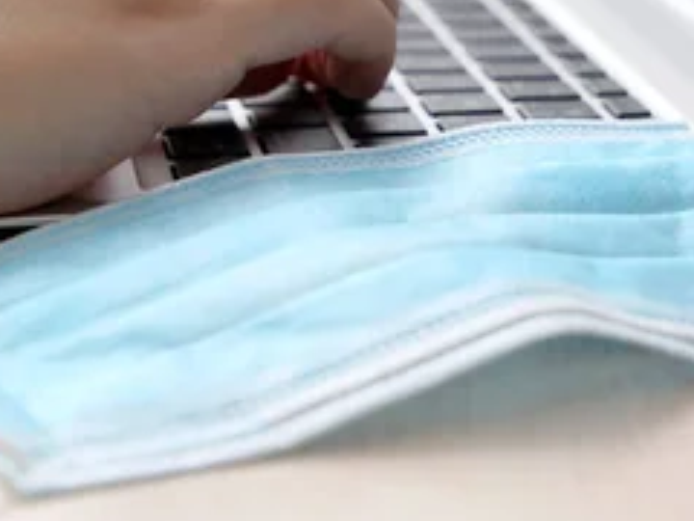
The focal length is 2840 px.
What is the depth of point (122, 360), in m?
0.489
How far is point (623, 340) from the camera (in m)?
0.498
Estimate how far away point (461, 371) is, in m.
0.484
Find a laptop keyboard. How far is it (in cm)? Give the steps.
Position in the image: (429, 79)
Edge pixels: (163, 143), (562, 33)
Size in pixels = √((562 − 163)² + (143 − 33)²) = 414 px
Actual size ≈ 9.5 cm
Distance = focal length × actual size ÷ size in pixels = 2840 × 9.5 ÷ 414 = 65.2 cm
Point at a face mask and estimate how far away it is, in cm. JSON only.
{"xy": [368, 296], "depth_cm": 49.8}
